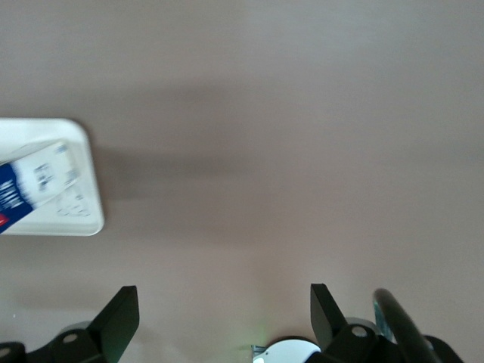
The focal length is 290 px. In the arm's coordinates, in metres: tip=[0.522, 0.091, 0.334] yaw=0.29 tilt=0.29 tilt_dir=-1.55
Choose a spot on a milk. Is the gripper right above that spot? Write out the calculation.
Milk: pixel (31, 189)
Where the gripper would land: (250, 138)
Gap right in the picture ~ -0.307 m
Gap up in the picture ~ -0.046 m
Picture right, in the arm's axes = (cos(yaw), sin(yaw)) = (cos(0.29), sin(0.29)) = (0.958, 0.286)
Picture up, in the arm's axes = (-sin(yaw), cos(yaw)) = (-0.286, 0.958)
Move = gap right * picture right + gap up * picture up = -0.307 * (0.958, 0.286) + (-0.046) * (-0.286, 0.958) = (-0.281, -0.132) m
New position = tip + move = (0.522, 0.091) + (-0.281, -0.132) = (0.241, -0.041) m
Distance to move = sqrt((-0.281)**2 + (-0.132)**2) = 0.310 m
Lined up (within 0.02 m)? 0.310 >= 0.02, so no
